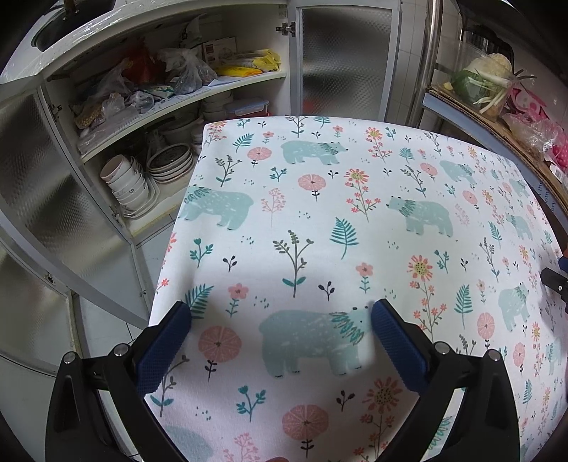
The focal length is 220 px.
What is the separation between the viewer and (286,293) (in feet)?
0.40

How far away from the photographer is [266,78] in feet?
2.09

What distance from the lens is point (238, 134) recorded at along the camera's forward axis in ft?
0.71

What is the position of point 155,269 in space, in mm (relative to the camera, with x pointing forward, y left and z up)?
(642, 426, -94)

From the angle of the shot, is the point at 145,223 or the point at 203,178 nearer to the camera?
the point at 203,178

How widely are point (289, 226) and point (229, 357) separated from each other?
9.1cm

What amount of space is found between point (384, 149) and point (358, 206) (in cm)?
10.1

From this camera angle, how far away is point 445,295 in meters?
0.11

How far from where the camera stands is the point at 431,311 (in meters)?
0.11

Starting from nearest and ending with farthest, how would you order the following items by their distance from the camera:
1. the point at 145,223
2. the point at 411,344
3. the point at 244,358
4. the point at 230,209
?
the point at 411,344 < the point at 244,358 < the point at 230,209 < the point at 145,223

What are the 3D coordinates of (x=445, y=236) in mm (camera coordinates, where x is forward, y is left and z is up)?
(141, -132, 4)

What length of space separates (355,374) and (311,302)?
4.8 cm

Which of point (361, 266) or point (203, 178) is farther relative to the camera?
point (203, 178)

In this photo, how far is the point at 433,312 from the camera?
0.11 m

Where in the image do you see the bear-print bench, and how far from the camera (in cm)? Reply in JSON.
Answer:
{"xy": [320, 199], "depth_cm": 16.3}

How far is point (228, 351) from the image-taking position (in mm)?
102

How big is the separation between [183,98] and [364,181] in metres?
0.66

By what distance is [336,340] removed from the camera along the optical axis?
105mm
